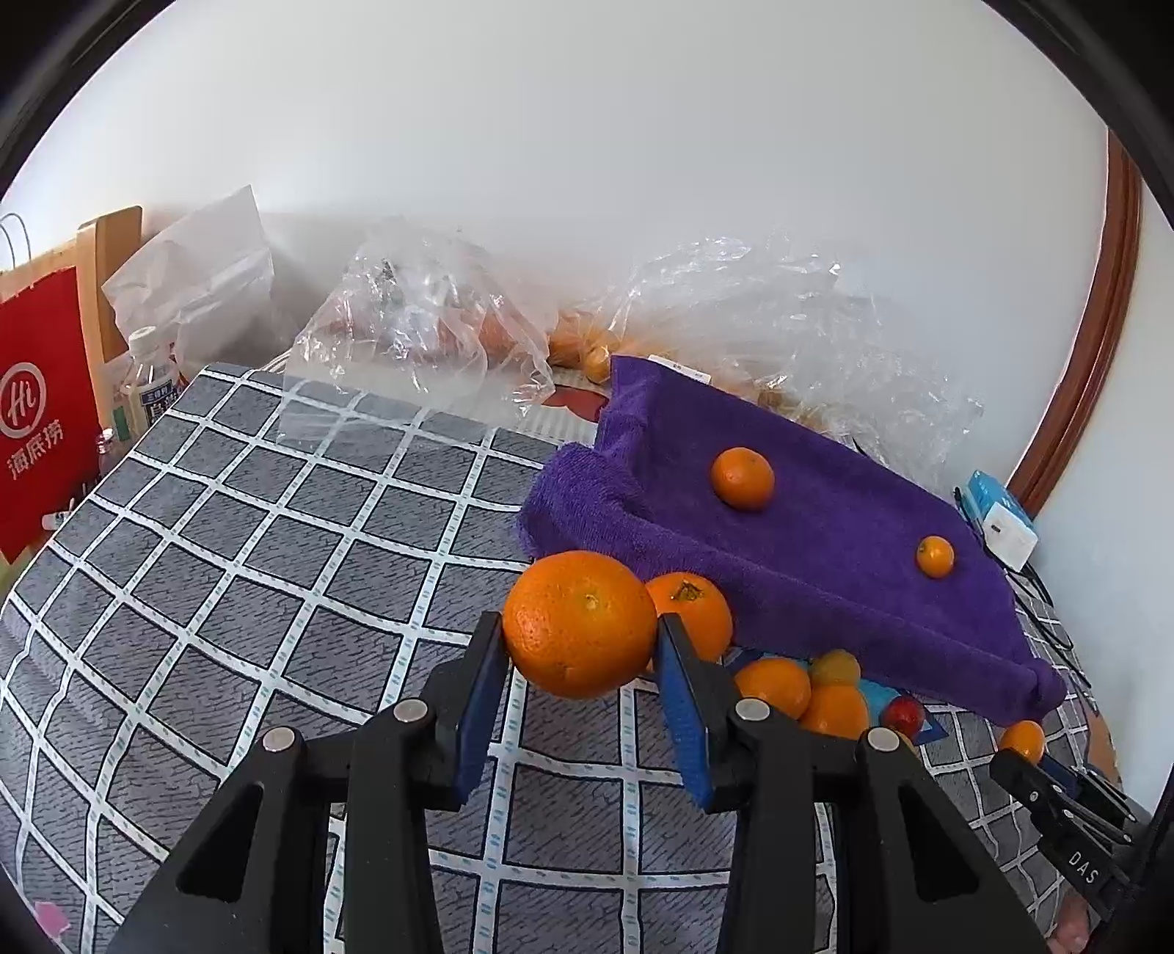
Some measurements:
The orange located at (577, 617) has a width of 1.5 inches.
Judging by eye, the orange located at (577, 617) is 4.0 inches from the camera.
